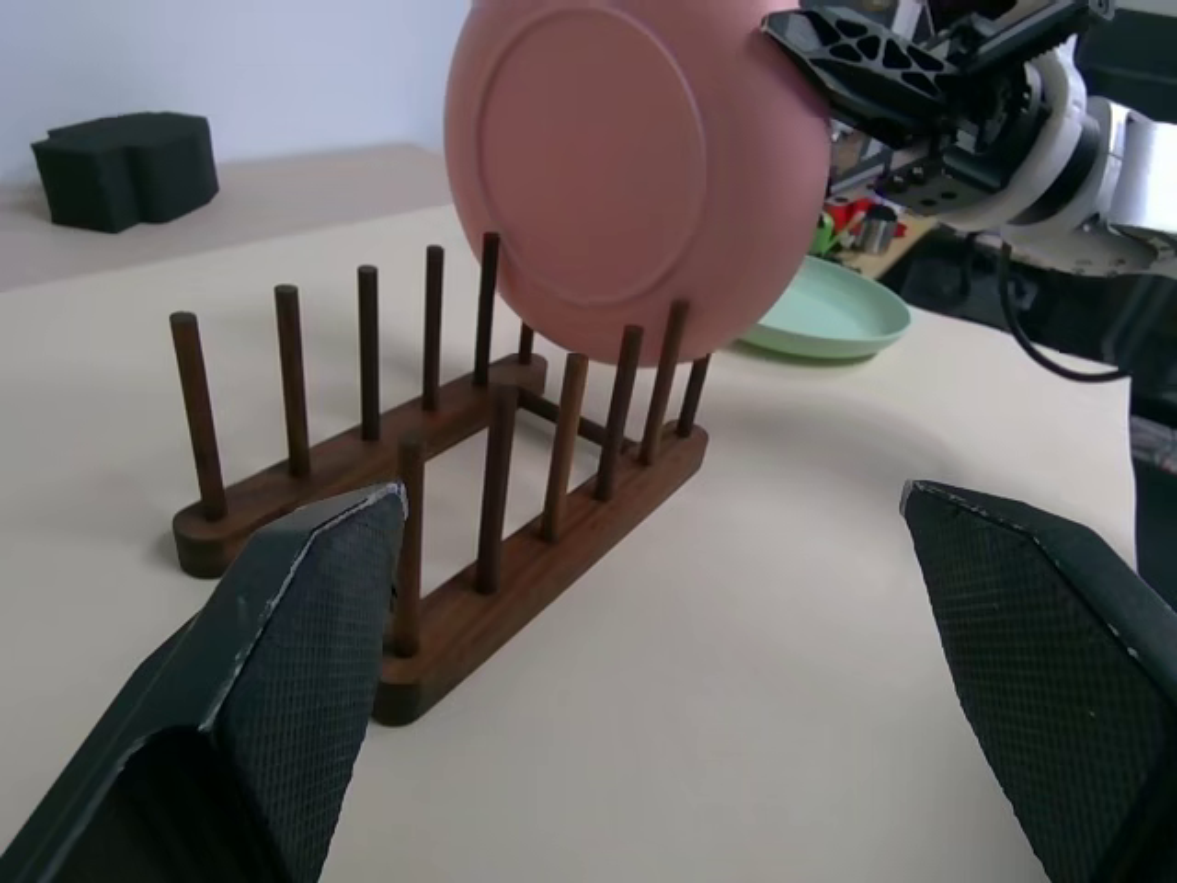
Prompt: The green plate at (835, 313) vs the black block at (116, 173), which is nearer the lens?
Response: the black block

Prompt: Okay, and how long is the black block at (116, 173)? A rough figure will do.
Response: approximately 13 centimetres

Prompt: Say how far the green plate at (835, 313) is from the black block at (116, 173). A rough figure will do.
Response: approximately 55 centimetres

